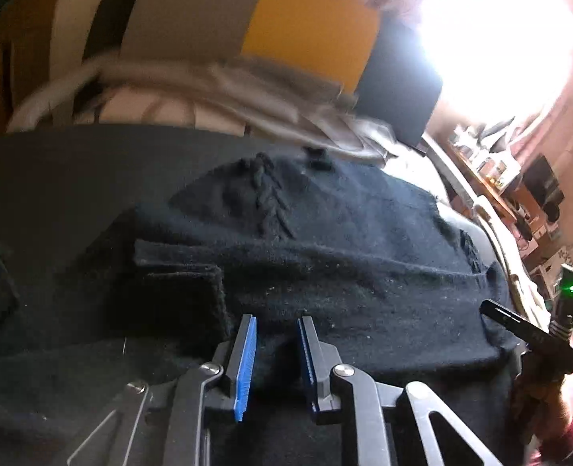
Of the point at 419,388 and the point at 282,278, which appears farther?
the point at 282,278

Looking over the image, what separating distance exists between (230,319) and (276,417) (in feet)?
0.19

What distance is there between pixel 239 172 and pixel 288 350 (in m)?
0.15

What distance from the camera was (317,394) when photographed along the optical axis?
65 mm

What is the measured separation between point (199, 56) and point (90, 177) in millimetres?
579

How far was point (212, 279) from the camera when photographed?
0.11 m

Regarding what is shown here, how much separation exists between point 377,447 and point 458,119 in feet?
5.06

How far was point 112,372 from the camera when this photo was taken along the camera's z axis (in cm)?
8.2

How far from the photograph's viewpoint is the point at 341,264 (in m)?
0.16

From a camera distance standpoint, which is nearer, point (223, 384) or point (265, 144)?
point (223, 384)

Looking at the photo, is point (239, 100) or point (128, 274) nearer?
point (128, 274)

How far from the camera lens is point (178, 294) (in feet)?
0.35

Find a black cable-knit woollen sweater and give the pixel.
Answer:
[321, 250]

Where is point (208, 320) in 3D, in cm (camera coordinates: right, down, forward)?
(-3.8, 4.2, 10.8)

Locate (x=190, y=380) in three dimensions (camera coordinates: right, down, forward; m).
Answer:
(-0.029, 0.045, 0.060)

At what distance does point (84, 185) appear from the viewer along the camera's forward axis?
0.15 metres

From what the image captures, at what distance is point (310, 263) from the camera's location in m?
0.15

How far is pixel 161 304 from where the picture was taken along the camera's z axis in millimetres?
106
